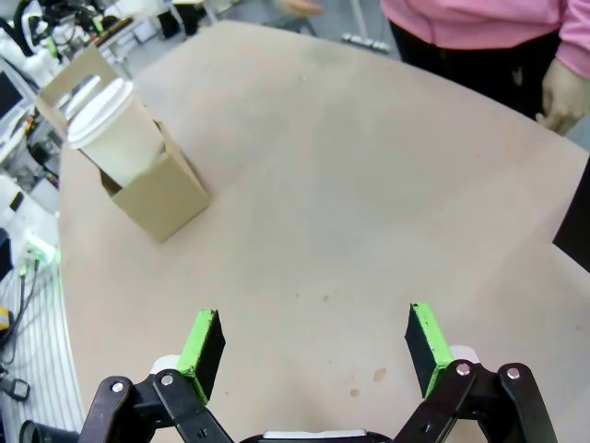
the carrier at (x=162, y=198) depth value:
353 millimeters.
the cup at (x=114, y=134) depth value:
282 millimeters.
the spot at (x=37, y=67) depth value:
1391 millimeters.
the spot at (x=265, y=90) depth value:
505 millimeters.
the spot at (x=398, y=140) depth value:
352 millimeters.
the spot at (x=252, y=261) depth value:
327 millimeters.
